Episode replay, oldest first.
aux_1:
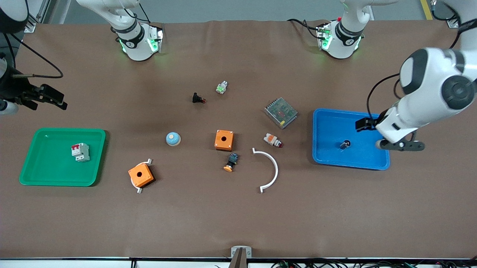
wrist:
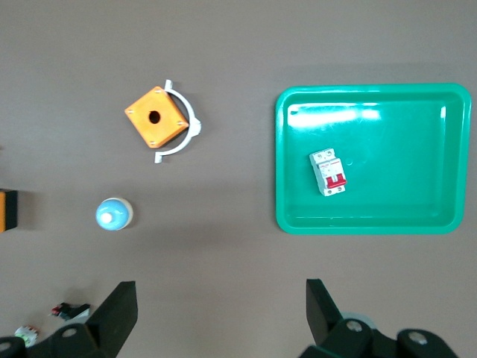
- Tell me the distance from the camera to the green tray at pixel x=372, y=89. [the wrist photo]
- About 49.3 centimeters
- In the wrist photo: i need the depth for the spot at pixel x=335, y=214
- About 54.5 centimeters
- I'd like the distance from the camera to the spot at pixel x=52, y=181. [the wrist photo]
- About 56.7 centimeters
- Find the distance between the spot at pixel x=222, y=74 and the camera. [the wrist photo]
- About 52.6 centimeters
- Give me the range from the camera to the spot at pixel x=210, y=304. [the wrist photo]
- About 58.1 centimeters
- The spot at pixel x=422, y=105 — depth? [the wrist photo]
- About 51.3 centimeters
